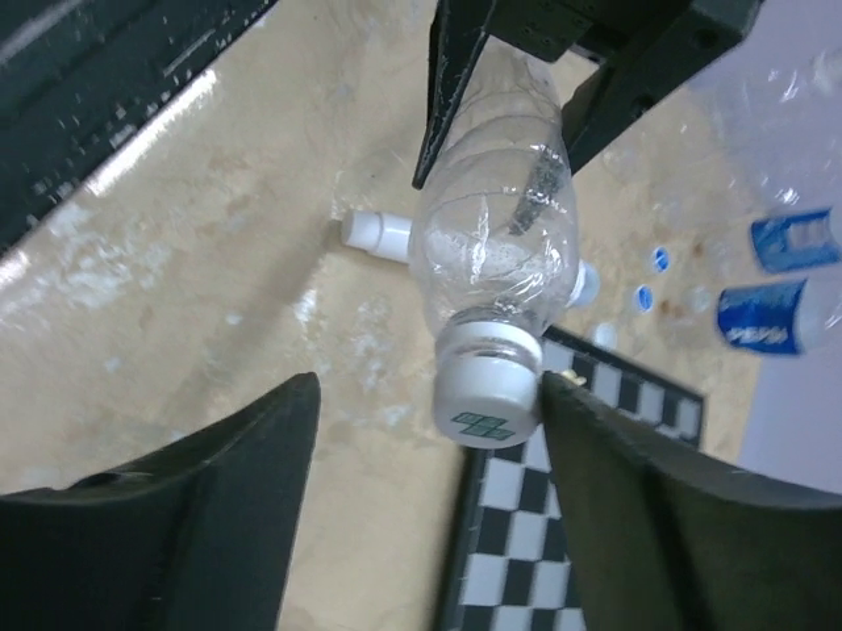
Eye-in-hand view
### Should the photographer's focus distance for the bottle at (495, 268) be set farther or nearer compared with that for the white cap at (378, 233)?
nearer

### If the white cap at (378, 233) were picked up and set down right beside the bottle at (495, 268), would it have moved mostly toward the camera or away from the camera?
toward the camera

